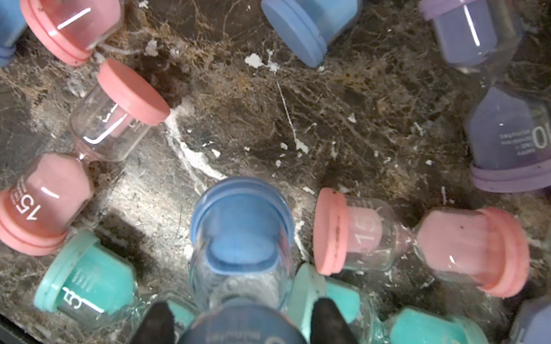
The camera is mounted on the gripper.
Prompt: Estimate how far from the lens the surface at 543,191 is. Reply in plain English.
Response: About 0.230 m from the camera.

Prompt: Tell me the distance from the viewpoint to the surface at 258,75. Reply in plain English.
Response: 0.208 m, roughly.

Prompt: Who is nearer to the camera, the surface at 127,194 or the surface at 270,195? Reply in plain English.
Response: the surface at 270,195

